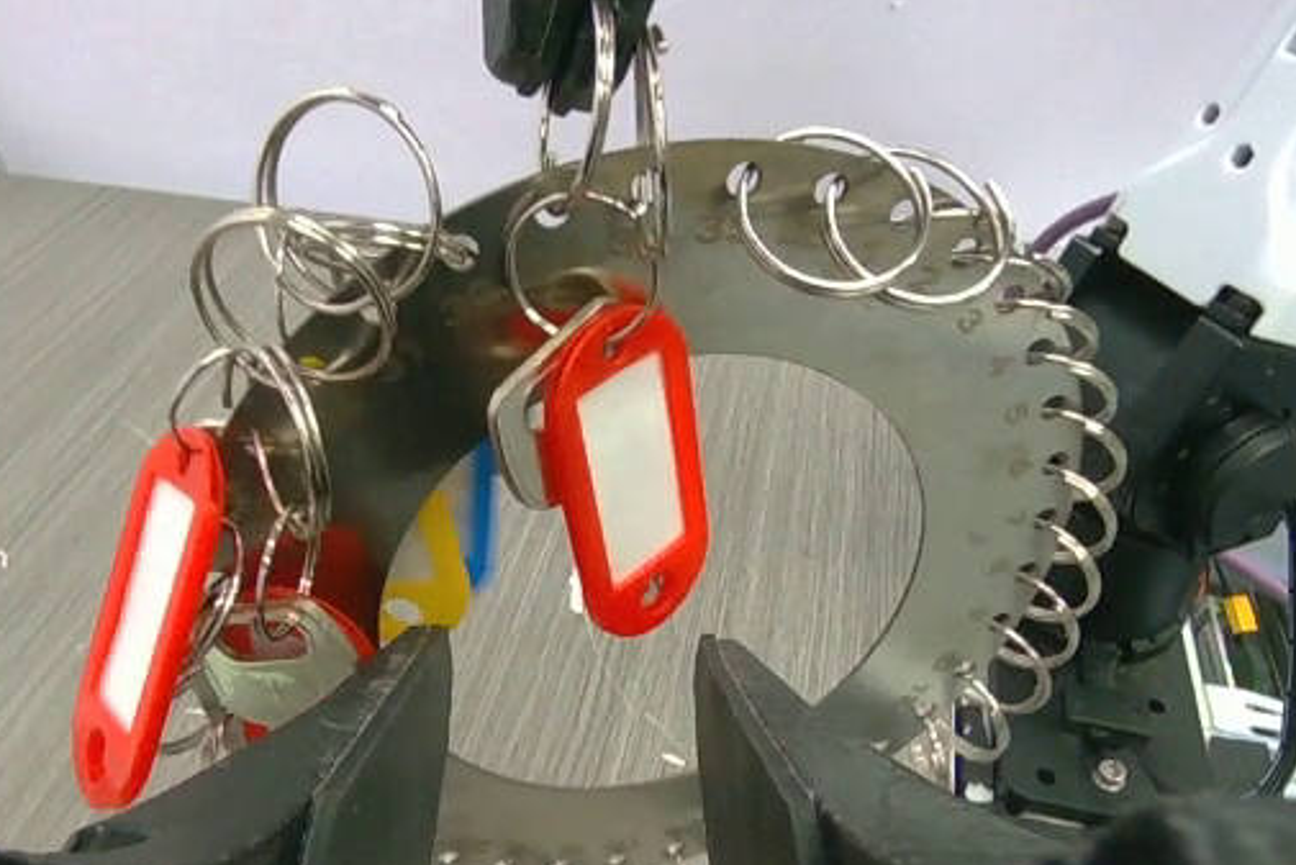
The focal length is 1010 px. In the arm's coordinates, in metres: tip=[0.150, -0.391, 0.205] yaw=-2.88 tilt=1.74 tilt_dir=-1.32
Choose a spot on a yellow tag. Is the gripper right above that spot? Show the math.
Yellow tag: pixel (424, 594)
Going straight down, the gripper lands at: (567, 650)
Error right in the image ≈ -0.020 m
Error up in the image ≈ 0.000 m
Image right, in the arm's axes = (cos(yaw), sin(yaw)) = (cos(-2.88), sin(-2.88)) = (-0.966, -0.259)
Image up, in the arm's axes = (-sin(yaw), cos(yaw)) = (0.259, -0.966)
Move = error right * image right + error up * image up = -0.020 * (-0.966, -0.259) + 0.000 * (0.259, -0.966) = (0.019, 0.005) m
Target = tip + move = (0.150, -0.391) + (0.019, 0.005) = (0.169, -0.386) m
Distance to move = sqrt(0.019^2 + 0.005^2) = 0.01965 m
Lined up (within 0.02 m)? 0.01965 < 0.02, so yes
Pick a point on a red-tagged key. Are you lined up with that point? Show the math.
Red-tagged key: pixel (175, 517)
Going straight down, the gripper lands at: (567, 650)
Error right in the image ≈ -0.046 m
Error up in the image ≈ -0.008 m, ignoring height (the point only appears above the landing spot because of the viewpoint)
Image right, in the arm's axes = (cos(yaw), sin(yaw)) = (cos(-2.88), sin(-2.88)) = (-0.966, -0.259)
Image up, in the arm's axes = (-sin(yaw), cos(yaw)) = (0.259, -0.966)
Move = error right * image right + error up * image up = -0.046 * (-0.966, -0.259) + (-0.008) * (0.259, -0.966) = (0.042, 0.020) m
Target = tip + move = (0.150, -0.391) + (0.042, 0.020) = (0.192, -0.371) m
Distance to move = sqrt(0.042^2 + 0.020^2) = 0.047 m
Lined up (within 0.02 m)? 0.047 >= 0.02, so no
